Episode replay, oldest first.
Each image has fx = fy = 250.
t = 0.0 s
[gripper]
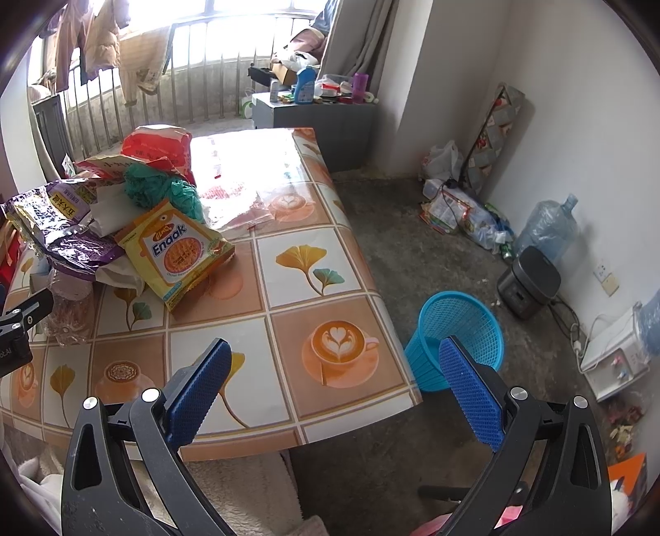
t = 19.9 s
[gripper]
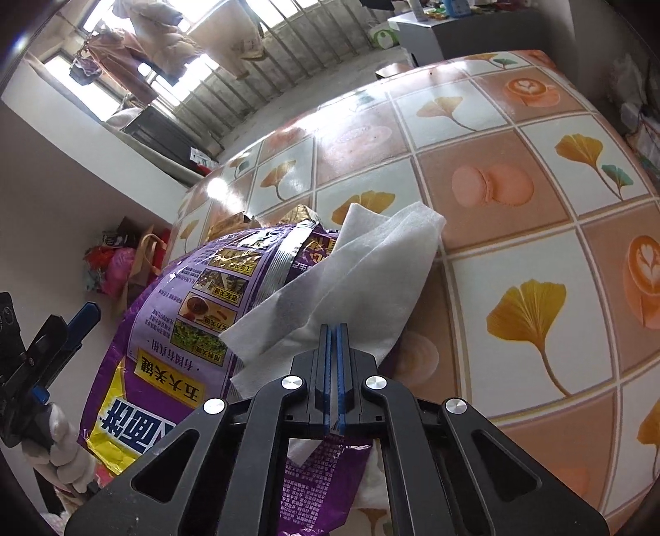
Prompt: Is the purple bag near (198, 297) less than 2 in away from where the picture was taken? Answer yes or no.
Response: no

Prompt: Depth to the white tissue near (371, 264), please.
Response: 5.4 in

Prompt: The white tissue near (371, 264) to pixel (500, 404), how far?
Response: 4.2 in

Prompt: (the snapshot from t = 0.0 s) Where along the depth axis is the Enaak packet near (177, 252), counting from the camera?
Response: 8.4 in

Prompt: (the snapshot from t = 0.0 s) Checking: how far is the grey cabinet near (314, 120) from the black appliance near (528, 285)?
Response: 43.8 in

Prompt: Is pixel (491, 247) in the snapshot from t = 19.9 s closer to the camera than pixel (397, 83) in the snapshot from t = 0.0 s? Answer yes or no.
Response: yes

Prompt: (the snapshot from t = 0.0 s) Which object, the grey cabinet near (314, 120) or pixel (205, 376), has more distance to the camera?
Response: the grey cabinet near (314, 120)

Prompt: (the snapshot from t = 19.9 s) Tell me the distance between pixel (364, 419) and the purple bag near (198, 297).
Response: 4.7 in

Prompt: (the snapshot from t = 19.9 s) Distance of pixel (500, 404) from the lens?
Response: 3.9 in

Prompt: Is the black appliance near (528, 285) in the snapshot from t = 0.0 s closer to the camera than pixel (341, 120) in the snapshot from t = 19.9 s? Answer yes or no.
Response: no

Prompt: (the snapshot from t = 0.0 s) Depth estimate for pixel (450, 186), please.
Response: 47.7 in

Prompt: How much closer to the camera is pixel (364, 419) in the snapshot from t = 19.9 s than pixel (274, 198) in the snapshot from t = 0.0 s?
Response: 9.8 in

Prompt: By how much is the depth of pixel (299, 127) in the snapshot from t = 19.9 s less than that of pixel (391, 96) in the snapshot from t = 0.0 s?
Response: 30.3 in

